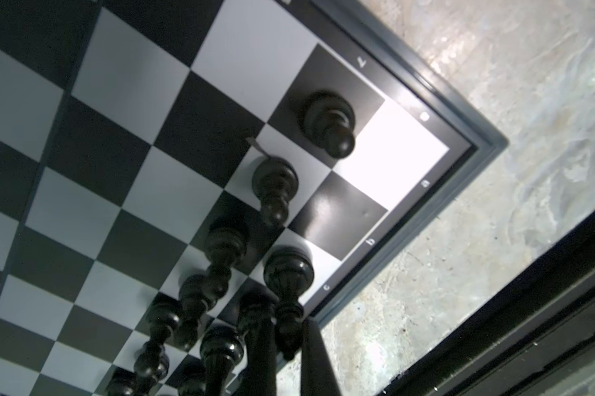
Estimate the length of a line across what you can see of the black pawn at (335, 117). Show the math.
True size ≈ 1.5 cm
Edges: (316, 145), (347, 102)
Size in pixels = sqrt((347 - 316)^2 + (145 - 102)^2) = 53 px
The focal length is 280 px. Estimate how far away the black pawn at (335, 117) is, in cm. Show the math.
Depth = focal length * true size / size in pixels = 280 * 1.5 / 53 = 7.9 cm
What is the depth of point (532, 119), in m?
0.111
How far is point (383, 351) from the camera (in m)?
0.163
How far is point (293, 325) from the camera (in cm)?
9.1
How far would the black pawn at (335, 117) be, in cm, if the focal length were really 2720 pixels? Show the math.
Depth = focal length * true size / size in pixels = 2720 * 1.5 / 53 = 77.0 cm
